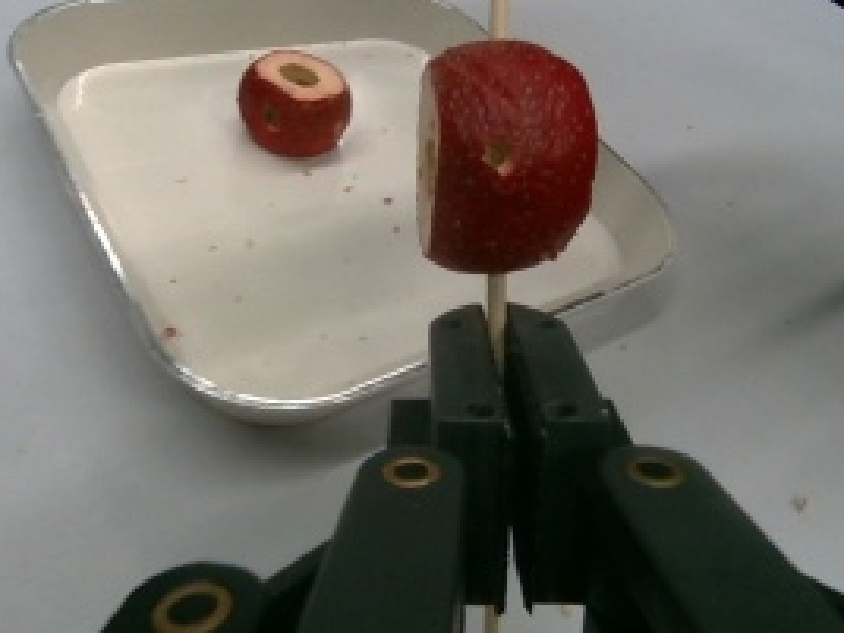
Please work out how wide the red cored fruit at x=294, y=99 is. (Unit: cm) 3.0
Estimate how far the red cored fruit at x=294, y=99 lies from the white tray at x=285, y=288 in the physical scene. (Unit: cm) 5.4
Checking: how far is the red cored fruit at x=294, y=99 from my camera right now, in cm? 18.3
